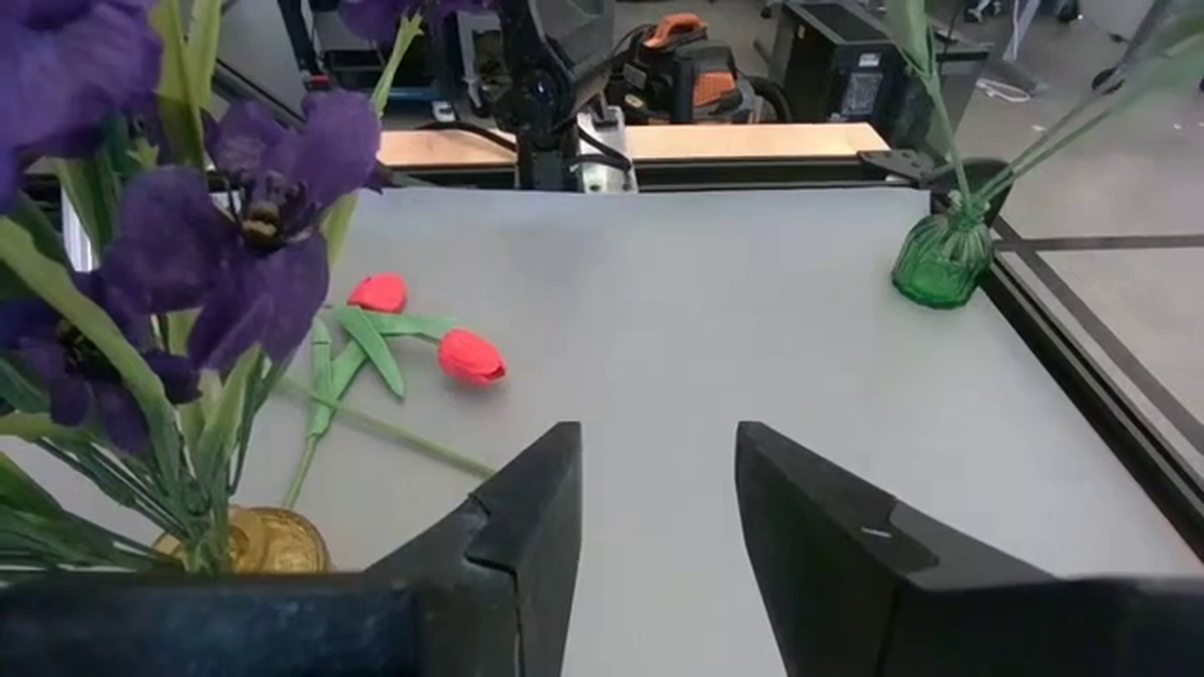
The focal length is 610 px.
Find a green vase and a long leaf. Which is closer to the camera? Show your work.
Green vase: pixel (943, 262), depth ~ 46.9 cm
Long leaf: pixel (64, 299), depth ~ 7.5 cm
Depths: 7.5 < 46.9
Answer: long leaf
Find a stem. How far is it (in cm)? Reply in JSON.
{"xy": [386, 429], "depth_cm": 38.9}
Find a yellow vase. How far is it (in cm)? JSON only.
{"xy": [277, 546], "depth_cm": 24.8}
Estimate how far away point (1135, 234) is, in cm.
209.4
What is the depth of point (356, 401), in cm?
40.4
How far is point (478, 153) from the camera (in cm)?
61.8
